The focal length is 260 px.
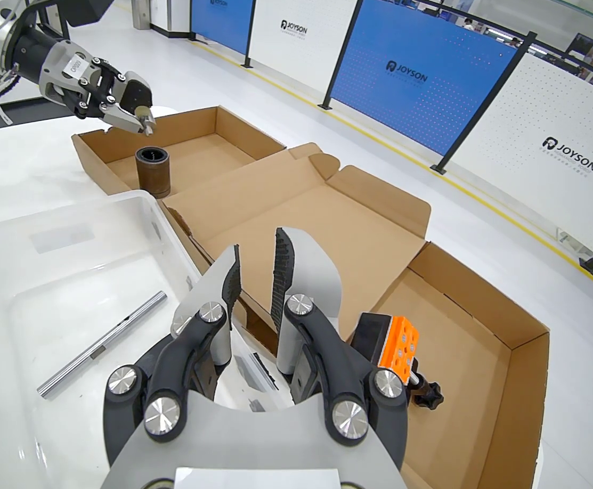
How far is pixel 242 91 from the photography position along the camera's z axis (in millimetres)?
2591

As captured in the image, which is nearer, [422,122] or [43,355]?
[43,355]

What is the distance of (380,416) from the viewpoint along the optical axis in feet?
0.217

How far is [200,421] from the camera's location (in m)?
0.058

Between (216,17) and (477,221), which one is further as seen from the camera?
(216,17)

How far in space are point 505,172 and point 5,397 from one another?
286.3 cm

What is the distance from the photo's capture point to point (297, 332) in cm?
8.9

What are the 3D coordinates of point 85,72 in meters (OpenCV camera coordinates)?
(-0.254, -0.208, 0.276)

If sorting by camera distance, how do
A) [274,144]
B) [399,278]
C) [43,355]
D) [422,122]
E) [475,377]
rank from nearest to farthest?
[43,355] → [475,377] → [399,278] → [274,144] → [422,122]

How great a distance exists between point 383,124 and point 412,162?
0.514 meters

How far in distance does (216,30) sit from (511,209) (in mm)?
3961

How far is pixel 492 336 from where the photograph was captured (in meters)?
0.430

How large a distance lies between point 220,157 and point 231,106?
82.22 inches

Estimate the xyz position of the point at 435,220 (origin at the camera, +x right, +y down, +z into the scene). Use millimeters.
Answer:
(937, -155, 1868)

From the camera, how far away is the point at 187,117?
0.520 m

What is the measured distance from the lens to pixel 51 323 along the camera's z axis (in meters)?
0.251

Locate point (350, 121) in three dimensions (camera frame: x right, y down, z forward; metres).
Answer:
(0.523, -1.238, 2.695)

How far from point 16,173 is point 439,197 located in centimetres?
233.0

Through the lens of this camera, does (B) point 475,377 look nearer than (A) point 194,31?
Yes

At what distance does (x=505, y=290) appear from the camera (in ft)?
5.186

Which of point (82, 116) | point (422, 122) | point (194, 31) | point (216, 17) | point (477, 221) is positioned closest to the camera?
point (82, 116)

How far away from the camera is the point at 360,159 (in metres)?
2.196

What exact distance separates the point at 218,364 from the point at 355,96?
3.016 m
